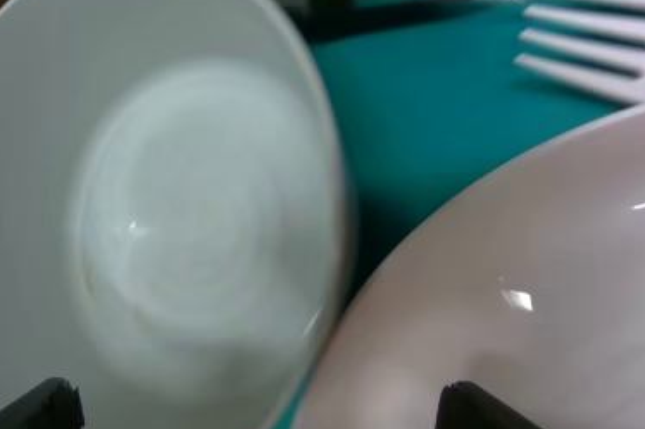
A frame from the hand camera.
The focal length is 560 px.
### Is the claim 'the plate near <597, 290> is not on the right side of the photo' correct?
No.

### Which side of the image is free of the plate near <597, 290>, left or right?
Left.

